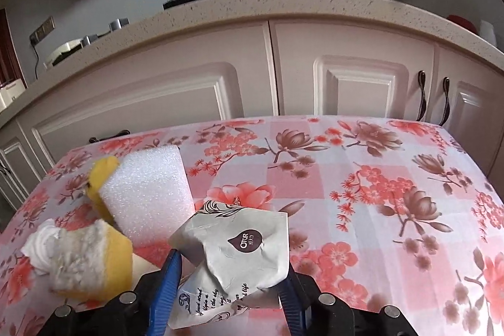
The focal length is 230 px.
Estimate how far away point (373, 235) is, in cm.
15.6
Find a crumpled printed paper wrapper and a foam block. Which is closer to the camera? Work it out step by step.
Crumpled printed paper wrapper: pixel (240, 247), depth ≈ 10.2 cm
Foam block: pixel (152, 192), depth ≈ 15.7 cm
Comparison: 10.2 < 15.7
Closer to the camera: crumpled printed paper wrapper
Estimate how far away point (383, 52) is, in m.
0.234
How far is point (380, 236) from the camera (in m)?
0.154
